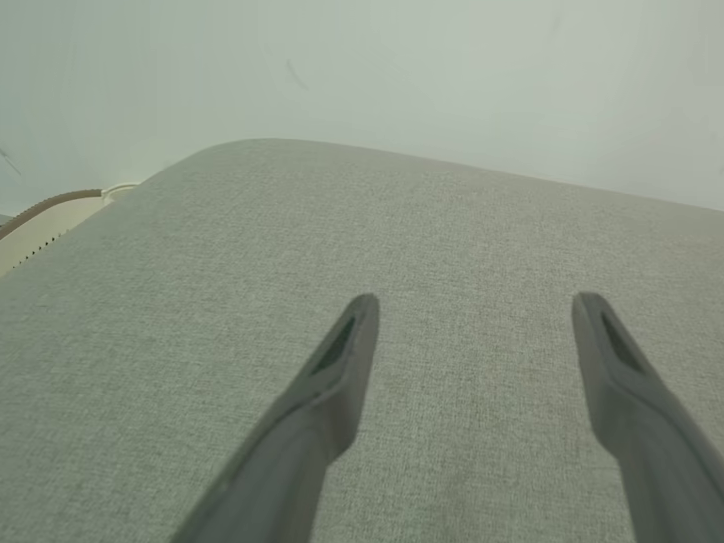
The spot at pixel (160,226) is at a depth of 35 cm.
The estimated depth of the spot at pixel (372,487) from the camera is 19 cm.
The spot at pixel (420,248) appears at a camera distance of 32 cm.
